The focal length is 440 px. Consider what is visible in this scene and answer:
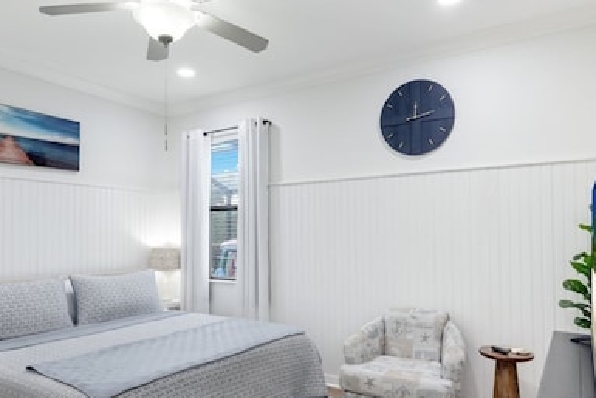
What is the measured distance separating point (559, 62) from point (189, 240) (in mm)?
3434

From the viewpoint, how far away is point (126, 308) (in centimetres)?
361

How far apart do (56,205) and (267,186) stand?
1853mm

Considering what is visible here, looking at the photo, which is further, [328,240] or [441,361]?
[328,240]

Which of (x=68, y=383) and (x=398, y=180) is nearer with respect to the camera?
(x=68, y=383)

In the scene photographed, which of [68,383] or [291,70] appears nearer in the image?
[68,383]

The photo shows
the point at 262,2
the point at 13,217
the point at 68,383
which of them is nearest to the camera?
the point at 68,383

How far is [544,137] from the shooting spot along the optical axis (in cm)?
308

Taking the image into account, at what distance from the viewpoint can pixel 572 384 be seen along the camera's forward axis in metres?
1.47

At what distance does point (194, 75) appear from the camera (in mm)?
4023

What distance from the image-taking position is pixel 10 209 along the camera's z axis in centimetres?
350

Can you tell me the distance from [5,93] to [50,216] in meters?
1.02

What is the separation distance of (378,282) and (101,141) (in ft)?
9.57

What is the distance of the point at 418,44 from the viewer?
135 inches

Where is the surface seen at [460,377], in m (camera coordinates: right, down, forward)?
(1.01, 1.12, 2.71)

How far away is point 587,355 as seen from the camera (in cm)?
191

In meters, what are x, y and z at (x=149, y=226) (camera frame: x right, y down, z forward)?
(-1.59, 0.31, 4.68)

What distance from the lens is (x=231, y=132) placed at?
4.47 m

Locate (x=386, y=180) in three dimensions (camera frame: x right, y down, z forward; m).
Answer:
(0.70, -0.13, 3.60)

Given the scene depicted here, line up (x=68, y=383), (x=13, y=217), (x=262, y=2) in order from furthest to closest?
1. (x=13, y=217)
2. (x=262, y=2)
3. (x=68, y=383)

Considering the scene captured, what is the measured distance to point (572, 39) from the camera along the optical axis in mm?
3063

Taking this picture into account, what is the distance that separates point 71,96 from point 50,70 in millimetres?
301

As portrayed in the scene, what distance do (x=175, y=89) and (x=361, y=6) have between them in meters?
2.17
